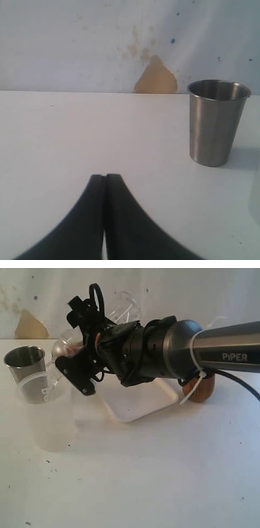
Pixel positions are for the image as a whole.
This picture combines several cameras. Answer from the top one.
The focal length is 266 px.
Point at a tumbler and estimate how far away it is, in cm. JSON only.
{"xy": [217, 122], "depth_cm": 38.2}
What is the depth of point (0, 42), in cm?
70.1
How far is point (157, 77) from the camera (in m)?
0.682
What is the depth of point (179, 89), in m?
0.692
